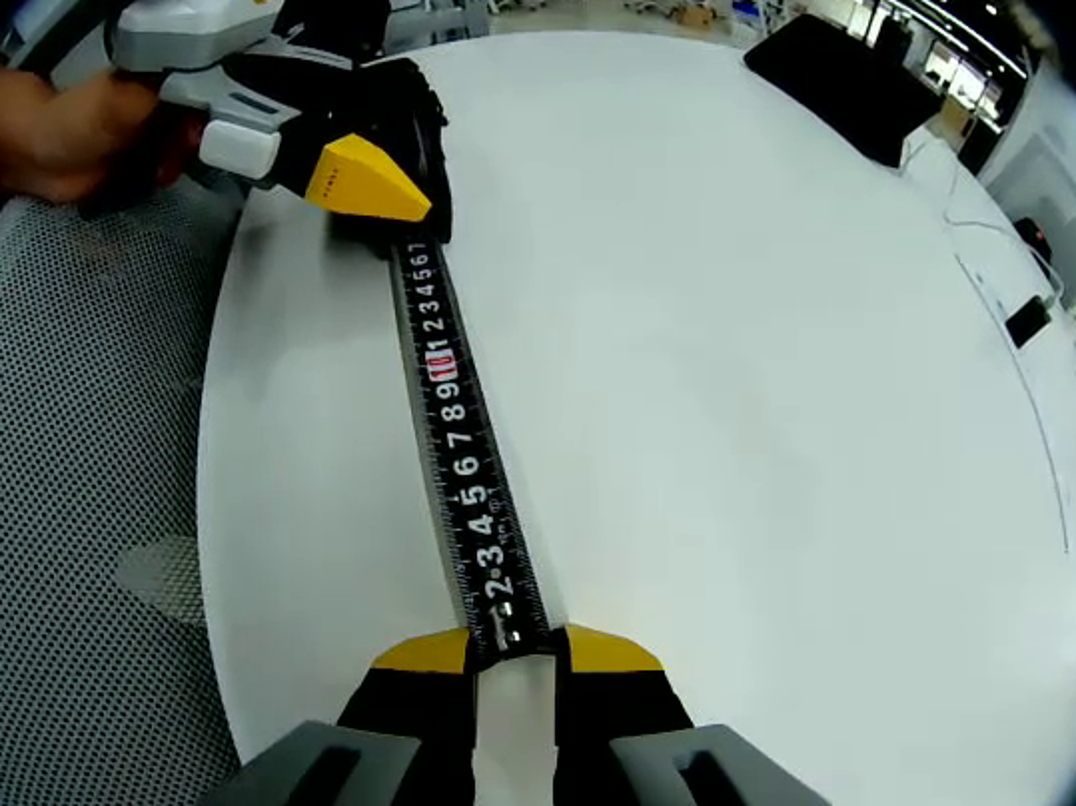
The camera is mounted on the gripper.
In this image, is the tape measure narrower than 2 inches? yes
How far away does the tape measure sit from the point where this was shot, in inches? 4.8 inches
